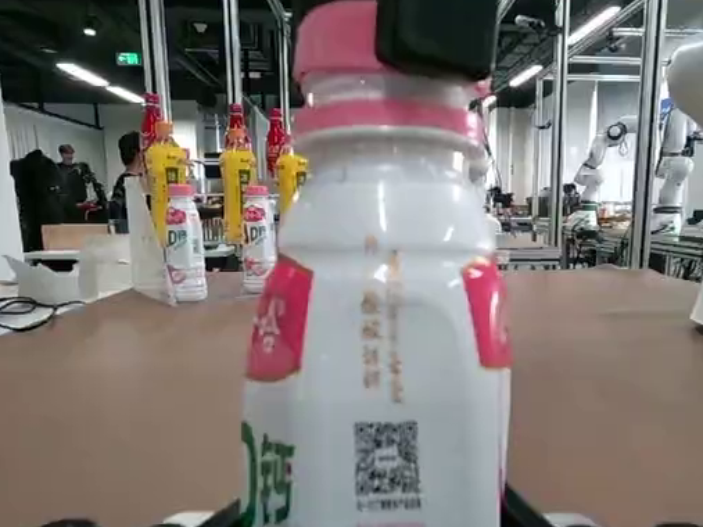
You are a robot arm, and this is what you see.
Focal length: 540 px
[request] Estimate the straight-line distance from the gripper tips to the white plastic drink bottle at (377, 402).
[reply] 2.7 inches
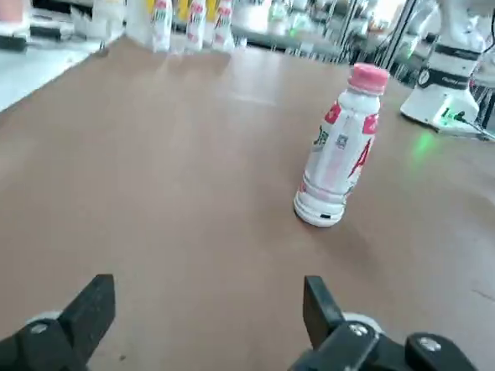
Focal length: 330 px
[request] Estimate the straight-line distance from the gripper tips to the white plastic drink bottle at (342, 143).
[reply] 10.6 inches
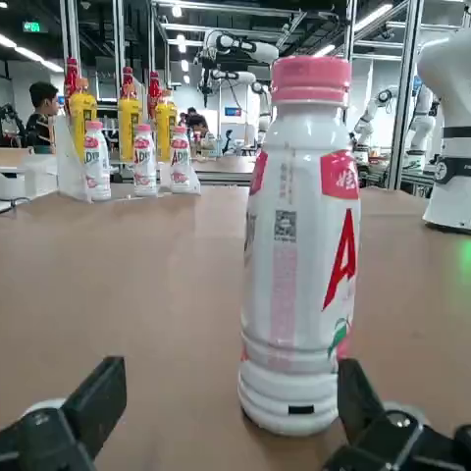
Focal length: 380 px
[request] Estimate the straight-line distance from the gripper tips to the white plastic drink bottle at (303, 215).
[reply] 3.0 inches
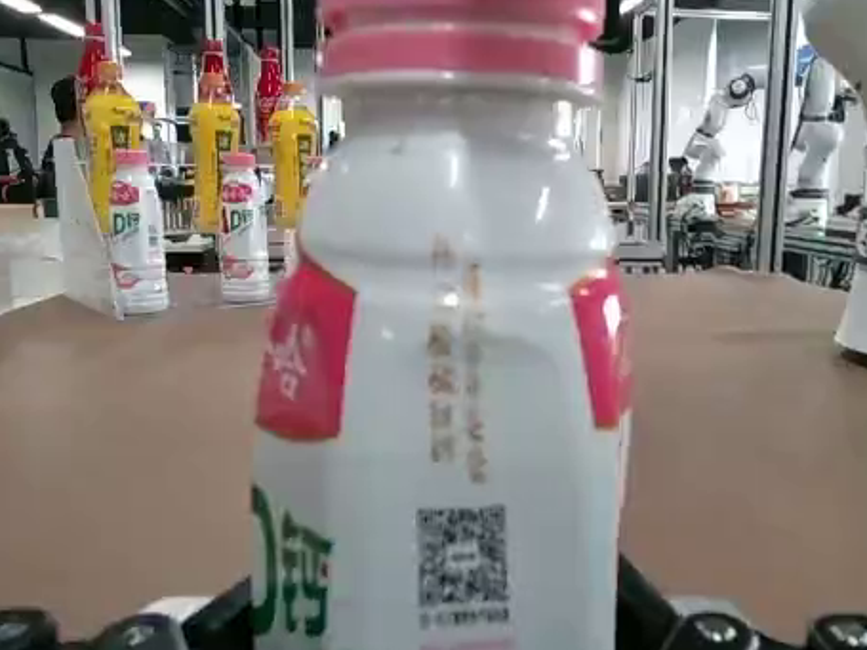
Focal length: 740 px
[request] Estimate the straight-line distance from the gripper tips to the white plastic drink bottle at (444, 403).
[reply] 2.8 inches
